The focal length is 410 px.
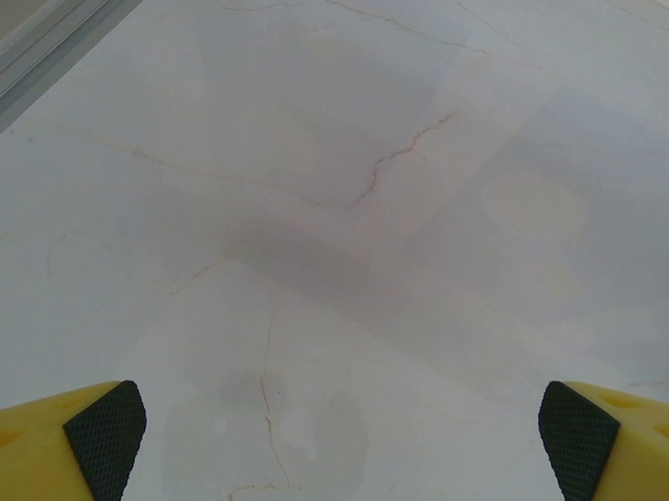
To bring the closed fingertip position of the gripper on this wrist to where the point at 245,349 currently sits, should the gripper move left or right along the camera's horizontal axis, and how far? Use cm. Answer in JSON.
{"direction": "left", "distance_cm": 4.5}

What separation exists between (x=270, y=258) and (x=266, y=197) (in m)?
0.035

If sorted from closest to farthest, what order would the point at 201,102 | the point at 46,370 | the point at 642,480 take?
the point at 642,480 → the point at 46,370 → the point at 201,102

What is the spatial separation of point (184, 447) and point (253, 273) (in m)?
0.085

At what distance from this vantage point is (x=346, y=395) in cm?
20.0

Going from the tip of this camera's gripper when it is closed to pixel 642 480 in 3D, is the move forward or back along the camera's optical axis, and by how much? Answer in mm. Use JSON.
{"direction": "back", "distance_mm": 29}

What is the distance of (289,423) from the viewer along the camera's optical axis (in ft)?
0.626

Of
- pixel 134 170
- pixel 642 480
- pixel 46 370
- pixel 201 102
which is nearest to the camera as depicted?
pixel 642 480

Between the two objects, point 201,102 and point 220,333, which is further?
point 201,102

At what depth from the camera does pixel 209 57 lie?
25.2cm

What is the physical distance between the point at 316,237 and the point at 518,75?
199 millimetres

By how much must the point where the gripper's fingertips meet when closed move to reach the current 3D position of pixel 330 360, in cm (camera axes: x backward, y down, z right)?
(-11.0, 2.0, -0.4)

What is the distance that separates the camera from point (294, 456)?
0.187m

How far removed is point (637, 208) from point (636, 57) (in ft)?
0.463

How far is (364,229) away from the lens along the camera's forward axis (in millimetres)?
231

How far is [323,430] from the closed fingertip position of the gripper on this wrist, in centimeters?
11.1

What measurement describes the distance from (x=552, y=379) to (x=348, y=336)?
0.117m

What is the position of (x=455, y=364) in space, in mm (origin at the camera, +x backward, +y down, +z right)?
(-214, 60, 63)

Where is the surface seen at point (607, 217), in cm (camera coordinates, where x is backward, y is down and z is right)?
(-26.5, -2.1, 17.8)

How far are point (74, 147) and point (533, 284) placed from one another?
0.873 ft

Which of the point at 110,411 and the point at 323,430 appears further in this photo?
the point at 323,430

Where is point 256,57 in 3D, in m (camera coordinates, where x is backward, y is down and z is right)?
(-0.258, -0.121, -0.049)

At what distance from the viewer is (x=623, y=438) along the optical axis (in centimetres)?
6.8

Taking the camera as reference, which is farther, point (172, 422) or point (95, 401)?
point (172, 422)

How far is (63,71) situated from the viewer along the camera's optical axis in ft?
0.762

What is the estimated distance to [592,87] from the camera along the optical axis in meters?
0.305

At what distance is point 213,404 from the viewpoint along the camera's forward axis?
0.188 meters
